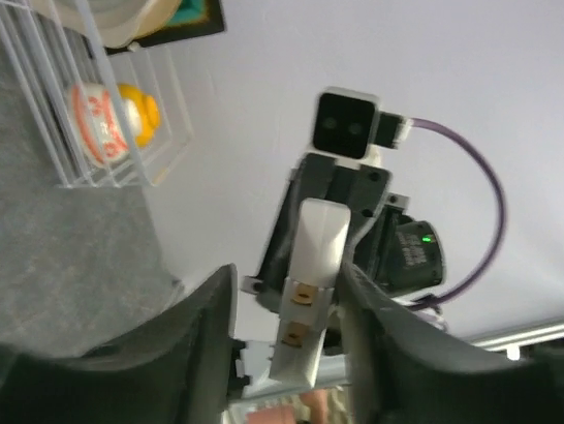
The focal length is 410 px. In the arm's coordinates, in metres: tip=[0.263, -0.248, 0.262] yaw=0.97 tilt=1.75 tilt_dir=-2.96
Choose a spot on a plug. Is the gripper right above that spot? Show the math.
Plug: at (310, 283)
Where the gripper would land: left of the image
Offset right in the image ~ 0.002 m
Offset up in the image ~ -0.015 m
Image right, in the arm's axes = (cos(yaw), sin(yaw)) = (cos(0.97), sin(0.97)) = (0.565, 0.825)
Image up, in the arm's axes = (-sin(yaw), cos(yaw)) = (-0.825, 0.565)
Move = offset right * image right + offset up * image up = 0.002 * (0.565, 0.825) + (-0.015) * (-0.825, 0.565) = (0.014, -0.007) m
New position = tip + move = (0.263, -0.248) + (0.014, -0.007) = (0.277, -0.255) m
Distance to move = sqrt(0.014**2 + (-0.007)**2) = 0.016 m
Lined up (within 0.02 m)? 0.016 < 0.02, so yes
